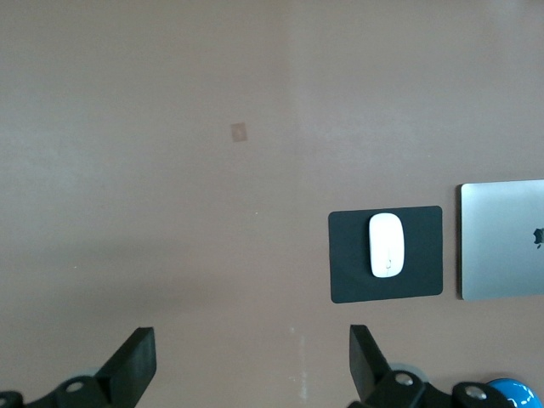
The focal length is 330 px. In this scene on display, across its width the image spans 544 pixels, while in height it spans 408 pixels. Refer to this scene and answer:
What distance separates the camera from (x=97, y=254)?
0.54 meters

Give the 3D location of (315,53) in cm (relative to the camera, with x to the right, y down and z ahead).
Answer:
(6.8, -25.5, 54.3)

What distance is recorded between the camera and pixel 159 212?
54.1 cm

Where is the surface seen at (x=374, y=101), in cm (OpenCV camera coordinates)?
(16.9, -18.0, 55.8)

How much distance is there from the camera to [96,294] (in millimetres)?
542

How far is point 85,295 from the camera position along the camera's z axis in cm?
54.0

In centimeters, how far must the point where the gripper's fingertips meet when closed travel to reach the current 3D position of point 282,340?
44.6

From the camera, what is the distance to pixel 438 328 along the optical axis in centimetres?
59.9

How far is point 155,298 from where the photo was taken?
0.55 m

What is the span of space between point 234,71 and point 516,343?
711 mm

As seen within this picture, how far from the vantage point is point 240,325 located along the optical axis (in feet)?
1.86

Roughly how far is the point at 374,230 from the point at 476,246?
0.647ft

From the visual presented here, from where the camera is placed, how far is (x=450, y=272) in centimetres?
59.4

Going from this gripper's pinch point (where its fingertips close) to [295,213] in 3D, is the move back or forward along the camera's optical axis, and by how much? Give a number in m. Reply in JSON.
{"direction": "forward", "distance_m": 0.396}

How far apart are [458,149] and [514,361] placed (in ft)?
1.36

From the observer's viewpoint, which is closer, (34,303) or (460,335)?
(34,303)

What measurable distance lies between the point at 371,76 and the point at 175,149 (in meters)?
0.35

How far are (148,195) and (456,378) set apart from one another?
646 millimetres

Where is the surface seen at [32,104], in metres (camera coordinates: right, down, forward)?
(-0.379, -0.161, 0.511)

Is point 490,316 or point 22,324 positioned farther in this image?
point 490,316

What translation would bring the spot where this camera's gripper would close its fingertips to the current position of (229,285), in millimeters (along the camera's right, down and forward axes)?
(-66, 69, 396)

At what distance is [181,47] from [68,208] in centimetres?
31.7

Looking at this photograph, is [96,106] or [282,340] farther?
[282,340]

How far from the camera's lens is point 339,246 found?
57.1 centimetres

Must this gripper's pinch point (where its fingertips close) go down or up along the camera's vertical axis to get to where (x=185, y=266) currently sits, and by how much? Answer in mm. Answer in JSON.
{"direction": "down", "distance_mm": 36}
